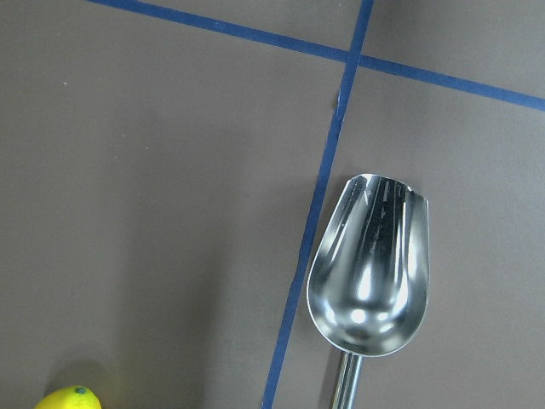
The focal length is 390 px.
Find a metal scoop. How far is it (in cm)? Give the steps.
Position in the image: (370, 270)
Opposite edges: (306, 291), (427, 291)
Apparent size = 427 - 306 = 121 px
Real size: about 9.9 cm
Depth = focal length * real size / apparent size = 390 * 9.9 / 121 = 31.9 cm
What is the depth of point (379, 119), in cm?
34.5
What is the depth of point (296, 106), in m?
0.345
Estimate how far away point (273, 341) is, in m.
0.358
